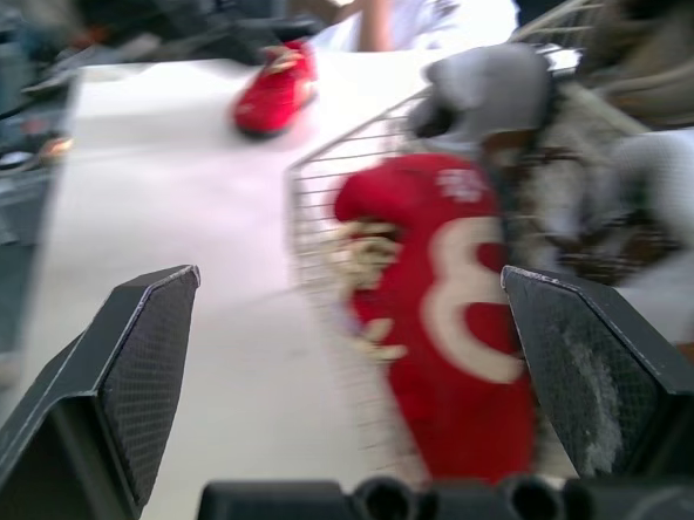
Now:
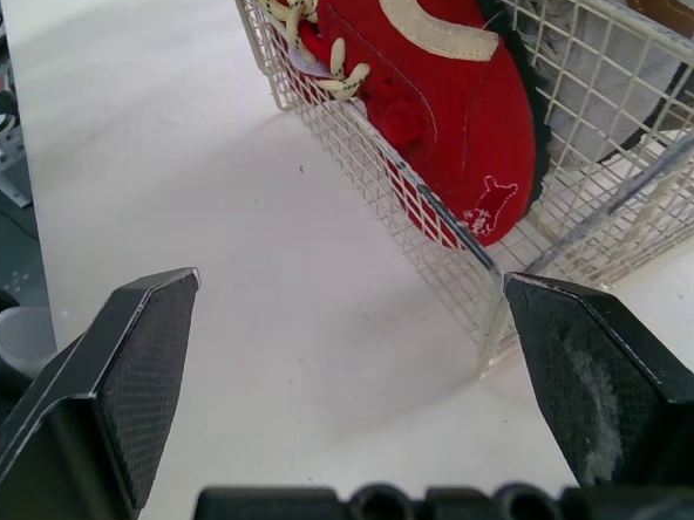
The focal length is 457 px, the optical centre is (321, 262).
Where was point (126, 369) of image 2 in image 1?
on the gripper
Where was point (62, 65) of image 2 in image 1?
[108, 169]
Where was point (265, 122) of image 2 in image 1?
[273, 294]
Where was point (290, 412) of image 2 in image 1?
out of view
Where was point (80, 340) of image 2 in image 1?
on the gripper
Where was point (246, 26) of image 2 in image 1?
[285, 217]
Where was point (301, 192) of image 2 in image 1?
[288, 381]
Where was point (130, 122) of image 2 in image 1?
[150, 249]
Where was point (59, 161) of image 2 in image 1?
[69, 262]
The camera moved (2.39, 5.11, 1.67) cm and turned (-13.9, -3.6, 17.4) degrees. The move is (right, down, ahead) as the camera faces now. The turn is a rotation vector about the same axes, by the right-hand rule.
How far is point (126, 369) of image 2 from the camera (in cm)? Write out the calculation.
In image 1: it moves with the camera, so can't triangulate
Depth ≈ 6.5 cm
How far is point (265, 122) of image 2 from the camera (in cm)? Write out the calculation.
In image 1: (273, 294)
Lens distortion: small
With the camera's turn undone = (273, 294) rotated by (13.9, 3.6, -17.4) degrees = (296, 193)
Parallax in y = 193 - 122 = 71 px
Pixels from centre = 193 - 262 = -69 px
Depth = (focal length * move down - pixels from centre * move ahead) / parallax = (457 * 5.11 - (-69) * 1.67) / 71 = (2335.27 - (-115.23)) / 71 = 2450.5 / 71 = 34.5 cm
